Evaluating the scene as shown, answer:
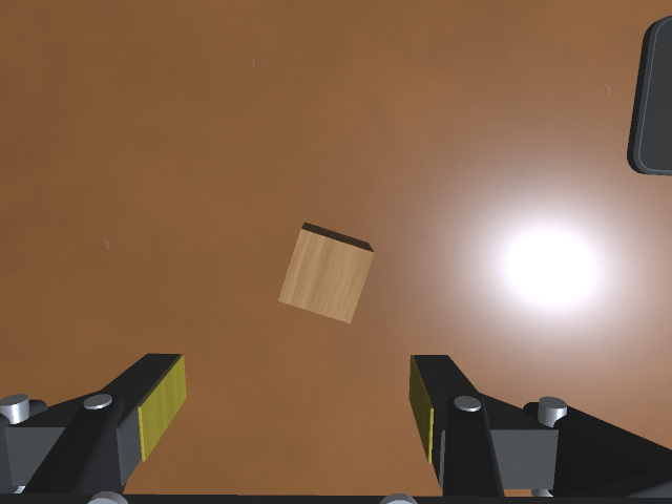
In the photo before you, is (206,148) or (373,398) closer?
(206,148)

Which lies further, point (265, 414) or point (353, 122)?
point (265, 414)

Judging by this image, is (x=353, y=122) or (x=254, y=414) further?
(x=254, y=414)

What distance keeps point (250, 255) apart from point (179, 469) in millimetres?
120

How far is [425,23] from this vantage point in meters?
0.220

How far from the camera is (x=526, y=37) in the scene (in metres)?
0.221

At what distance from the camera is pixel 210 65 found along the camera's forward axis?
221mm

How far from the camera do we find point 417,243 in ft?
0.771

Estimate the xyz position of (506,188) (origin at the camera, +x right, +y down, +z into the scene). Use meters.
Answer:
(0.082, -0.031, 0.232)

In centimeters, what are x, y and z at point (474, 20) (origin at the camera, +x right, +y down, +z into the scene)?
(6.3, -10.6, 22.0)

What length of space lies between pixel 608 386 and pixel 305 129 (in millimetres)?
202

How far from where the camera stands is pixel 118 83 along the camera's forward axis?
8.70 inches

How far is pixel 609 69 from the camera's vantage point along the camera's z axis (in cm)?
22.4

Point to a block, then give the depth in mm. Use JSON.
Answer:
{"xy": [327, 272], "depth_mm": 203}

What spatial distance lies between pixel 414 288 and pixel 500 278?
43 millimetres

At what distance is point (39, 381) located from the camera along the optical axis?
24.2 cm

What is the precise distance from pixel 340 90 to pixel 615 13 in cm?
13.1

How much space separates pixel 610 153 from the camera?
0.755 feet
